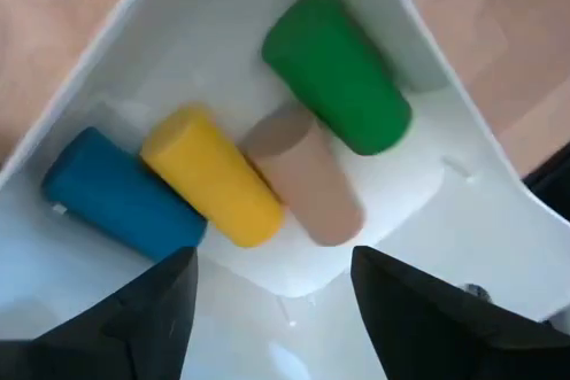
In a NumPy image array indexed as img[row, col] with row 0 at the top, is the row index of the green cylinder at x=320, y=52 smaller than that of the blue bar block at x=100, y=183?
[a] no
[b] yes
b
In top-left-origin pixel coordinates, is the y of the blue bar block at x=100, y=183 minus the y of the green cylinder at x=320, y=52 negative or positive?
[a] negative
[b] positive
b
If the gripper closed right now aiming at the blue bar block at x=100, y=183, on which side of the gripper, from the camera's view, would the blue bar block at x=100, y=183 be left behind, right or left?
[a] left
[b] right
a
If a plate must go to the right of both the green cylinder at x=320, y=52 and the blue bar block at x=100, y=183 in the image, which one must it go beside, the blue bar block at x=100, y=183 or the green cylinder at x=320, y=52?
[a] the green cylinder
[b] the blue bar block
a
